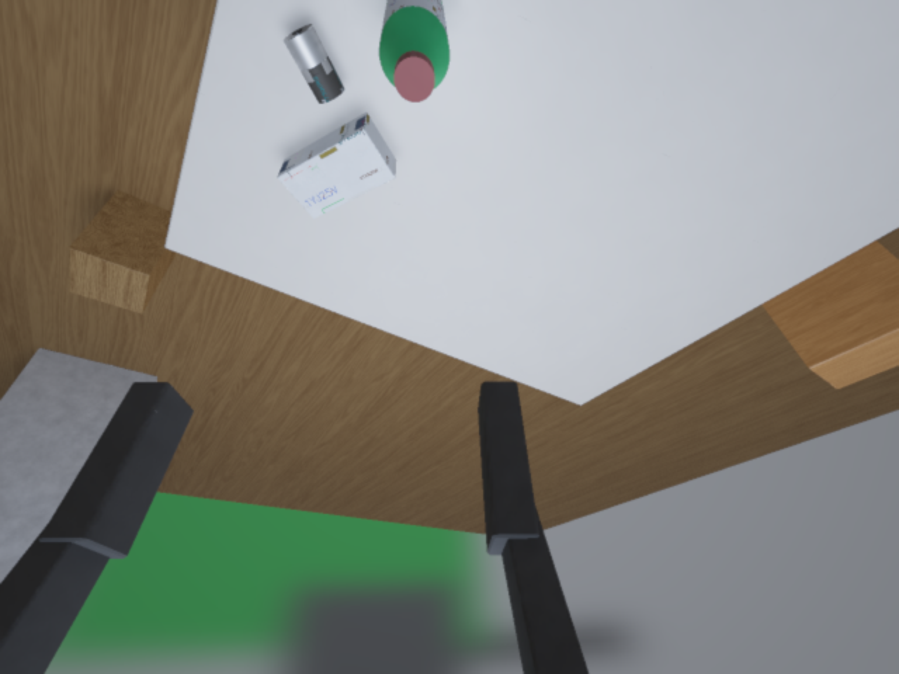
fingers to the bottle forward along the gripper's pointing direction (inches) = 11.5
sideways alignment to the battery (inches; use signs: + is right) = -3.8
the bottle left-right relation to gripper = right
the box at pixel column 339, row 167 along-axis offset from the gripper tips (inches) = 15.6
the battery approach depth from the jaw tips (inches) = 16.0
